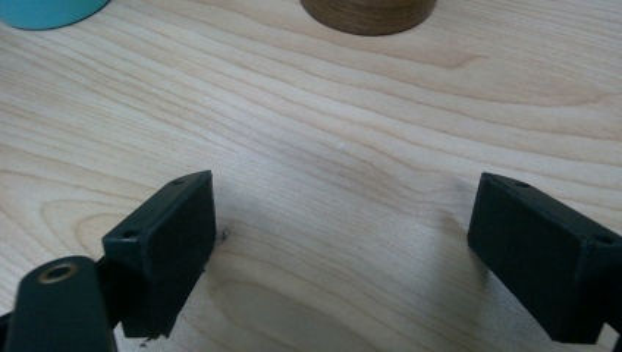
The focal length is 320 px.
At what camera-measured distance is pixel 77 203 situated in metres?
0.107

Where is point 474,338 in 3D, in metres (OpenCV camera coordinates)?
(0.045, 0.045, 0.087)

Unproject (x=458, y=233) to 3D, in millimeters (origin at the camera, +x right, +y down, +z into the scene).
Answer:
(47, 18, 101)

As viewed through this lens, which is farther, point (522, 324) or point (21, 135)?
point (21, 135)

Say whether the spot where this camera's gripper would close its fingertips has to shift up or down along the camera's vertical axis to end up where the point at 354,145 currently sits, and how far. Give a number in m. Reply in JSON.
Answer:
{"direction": "up", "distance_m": 0.017}

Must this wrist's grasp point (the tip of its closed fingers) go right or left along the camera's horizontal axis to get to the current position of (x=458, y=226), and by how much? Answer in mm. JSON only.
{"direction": "right", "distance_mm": 39}

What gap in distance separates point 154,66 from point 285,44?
0.057m

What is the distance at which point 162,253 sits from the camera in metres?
0.063

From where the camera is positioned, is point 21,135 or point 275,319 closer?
point 275,319

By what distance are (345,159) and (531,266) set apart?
63 millimetres

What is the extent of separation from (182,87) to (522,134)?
13.4 cm

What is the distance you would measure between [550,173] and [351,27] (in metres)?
0.098

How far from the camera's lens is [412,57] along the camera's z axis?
0.449 feet

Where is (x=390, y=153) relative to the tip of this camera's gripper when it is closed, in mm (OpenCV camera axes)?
(20, -15, 2)

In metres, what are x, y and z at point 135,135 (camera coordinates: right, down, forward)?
(-0.066, -0.015, 0.119)

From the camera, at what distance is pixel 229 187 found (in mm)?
109

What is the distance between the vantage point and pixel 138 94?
0.422 feet

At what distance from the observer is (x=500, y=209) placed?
0.077m

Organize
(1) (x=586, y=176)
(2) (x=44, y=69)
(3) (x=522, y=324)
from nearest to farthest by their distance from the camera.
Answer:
1. (3) (x=522, y=324)
2. (1) (x=586, y=176)
3. (2) (x=44, y=69)

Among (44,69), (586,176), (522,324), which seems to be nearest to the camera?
(522,324)

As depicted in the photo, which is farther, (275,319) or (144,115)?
(144,115)

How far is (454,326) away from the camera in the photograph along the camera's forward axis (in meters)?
0.089

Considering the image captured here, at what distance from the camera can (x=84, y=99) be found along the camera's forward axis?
12.8cm

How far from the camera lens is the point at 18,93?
0.130 m

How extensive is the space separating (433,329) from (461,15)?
139mm

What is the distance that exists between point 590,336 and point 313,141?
8.8 centimetres

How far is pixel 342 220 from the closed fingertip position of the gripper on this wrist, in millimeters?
12
